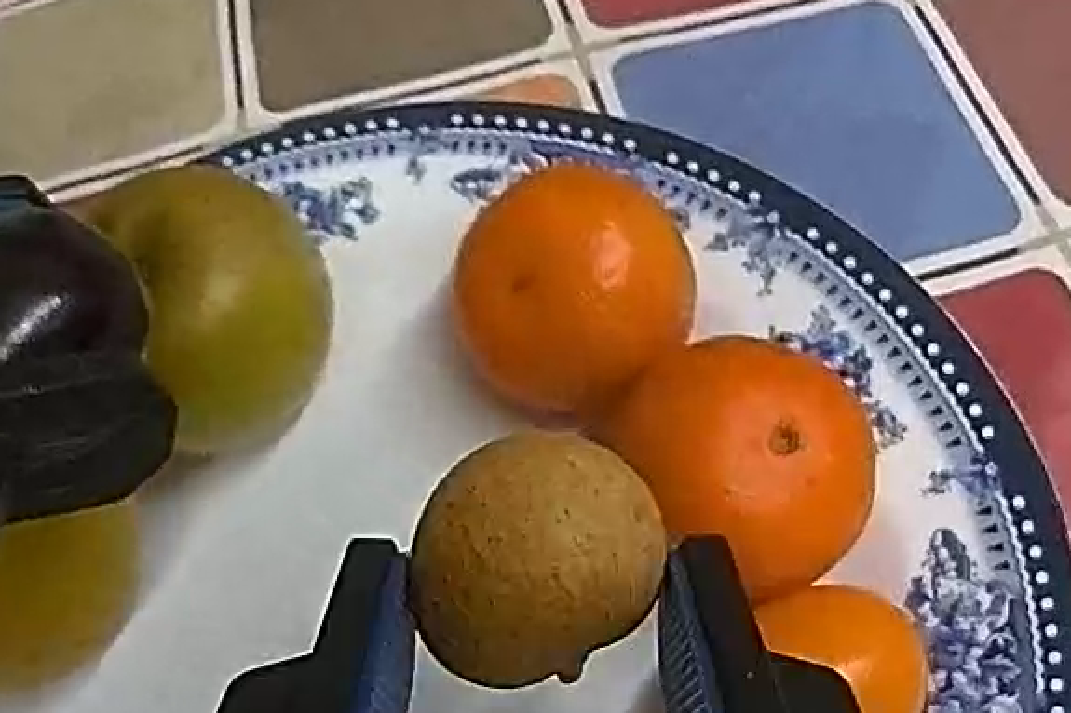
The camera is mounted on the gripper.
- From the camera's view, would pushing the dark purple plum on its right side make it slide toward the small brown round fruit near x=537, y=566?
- No
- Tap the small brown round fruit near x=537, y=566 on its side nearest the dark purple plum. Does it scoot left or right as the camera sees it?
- Right
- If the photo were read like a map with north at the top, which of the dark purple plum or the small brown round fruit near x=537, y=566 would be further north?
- The dark purple plum
